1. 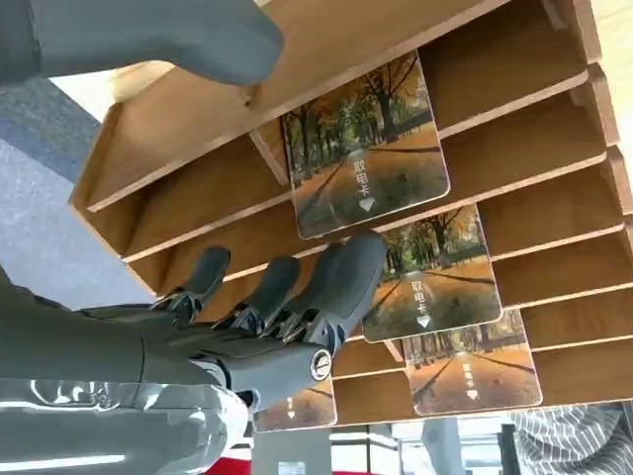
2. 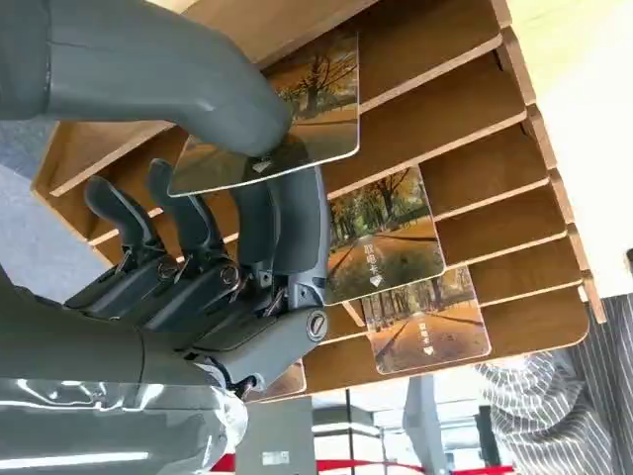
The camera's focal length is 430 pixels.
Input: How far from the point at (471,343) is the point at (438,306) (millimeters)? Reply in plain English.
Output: About 22 mm apart.
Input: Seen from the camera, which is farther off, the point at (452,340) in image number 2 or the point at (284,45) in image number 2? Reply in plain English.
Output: It would be the point at (452,340) in image number 2.
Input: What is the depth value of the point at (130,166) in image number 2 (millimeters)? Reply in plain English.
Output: It's roughly 223 mm from the lens.
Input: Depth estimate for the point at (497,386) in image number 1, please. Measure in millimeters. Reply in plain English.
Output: It's 182 mm away.
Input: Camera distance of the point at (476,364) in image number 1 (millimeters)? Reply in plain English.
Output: Somewhere near 186 mm.
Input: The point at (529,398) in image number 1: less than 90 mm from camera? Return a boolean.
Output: false
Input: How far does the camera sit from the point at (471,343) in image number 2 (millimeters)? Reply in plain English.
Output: Close to 194 mm.
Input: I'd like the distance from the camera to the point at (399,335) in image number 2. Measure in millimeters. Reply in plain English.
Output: It's roughly 207 mm from the lens.
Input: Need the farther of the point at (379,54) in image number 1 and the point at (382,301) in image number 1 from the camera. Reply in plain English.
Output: The point at (382,301) in image number 1 is the more distant one.
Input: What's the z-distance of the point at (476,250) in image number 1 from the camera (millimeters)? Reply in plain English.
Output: About 152 mm.
